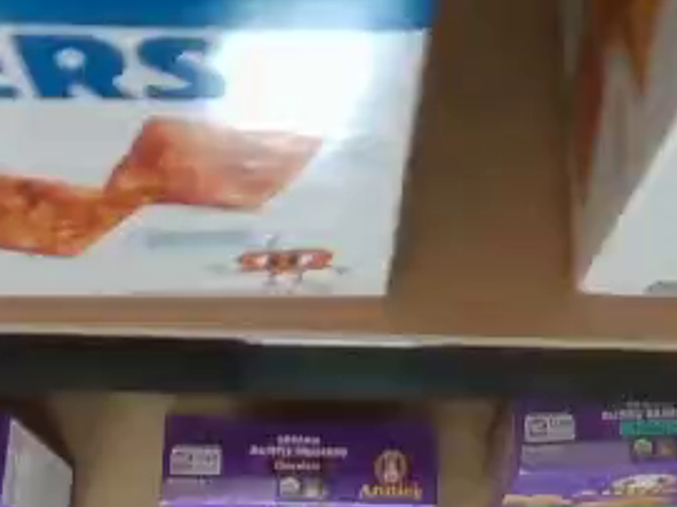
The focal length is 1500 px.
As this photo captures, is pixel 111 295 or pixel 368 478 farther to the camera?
pixel 368 478

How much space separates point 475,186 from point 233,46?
137mm

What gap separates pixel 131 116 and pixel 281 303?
107 millimetres

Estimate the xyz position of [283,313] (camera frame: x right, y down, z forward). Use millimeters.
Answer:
(-11, 12, 312)

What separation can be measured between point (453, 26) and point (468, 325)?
67mm

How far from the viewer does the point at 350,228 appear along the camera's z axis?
26.5cm

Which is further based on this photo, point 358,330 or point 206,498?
point 206,498

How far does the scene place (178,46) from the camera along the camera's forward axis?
0.619ft

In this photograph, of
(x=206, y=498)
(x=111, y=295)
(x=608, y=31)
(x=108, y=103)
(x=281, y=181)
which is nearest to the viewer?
(x=108, y=103)

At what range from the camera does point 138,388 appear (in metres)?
0.366

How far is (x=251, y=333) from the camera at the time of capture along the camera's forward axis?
313mm

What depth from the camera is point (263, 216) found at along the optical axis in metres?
0.256

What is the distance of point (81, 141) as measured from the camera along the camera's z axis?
220 mm

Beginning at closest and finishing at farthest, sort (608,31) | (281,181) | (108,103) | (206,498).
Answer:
1. (108,103)
2. (281,181)
3. (608,31)
4. (206,498)

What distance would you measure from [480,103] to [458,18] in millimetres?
20

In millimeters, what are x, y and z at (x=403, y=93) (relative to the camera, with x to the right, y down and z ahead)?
(9, -22, 204)

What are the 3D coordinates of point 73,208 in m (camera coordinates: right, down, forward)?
(-0.043, -0.007, 0.249)

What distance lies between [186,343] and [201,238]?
2.92 inches

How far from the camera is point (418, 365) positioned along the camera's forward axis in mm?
341

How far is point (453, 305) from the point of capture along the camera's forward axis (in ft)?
1.021

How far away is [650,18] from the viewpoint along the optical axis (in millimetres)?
228

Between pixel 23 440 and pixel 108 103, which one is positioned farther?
pixel 23 440

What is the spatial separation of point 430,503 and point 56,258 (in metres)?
0.497
